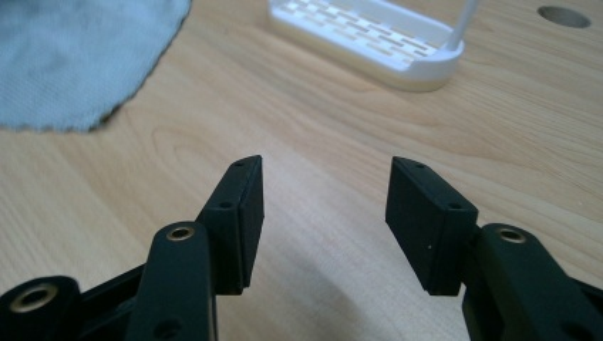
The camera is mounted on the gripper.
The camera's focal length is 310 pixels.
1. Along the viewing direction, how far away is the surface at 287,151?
18.3 centimeters
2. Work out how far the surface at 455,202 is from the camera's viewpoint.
7.6 centimeters
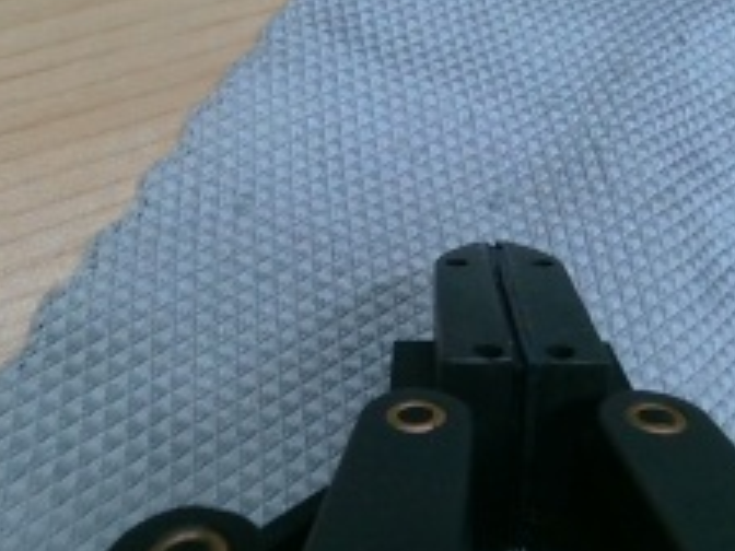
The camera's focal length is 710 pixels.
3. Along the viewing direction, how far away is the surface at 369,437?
6.7 centimeters
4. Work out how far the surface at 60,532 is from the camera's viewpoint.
11.1 centimeters
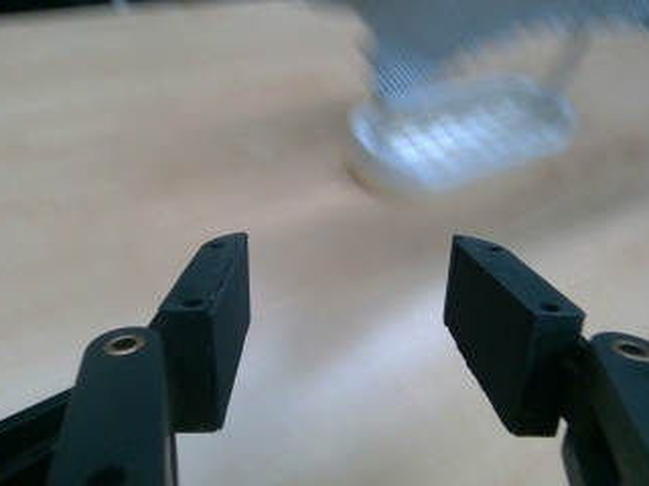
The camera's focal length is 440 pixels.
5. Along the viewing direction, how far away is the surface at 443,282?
21.0 centimeters
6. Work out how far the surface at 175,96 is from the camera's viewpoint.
28.9 centimeters
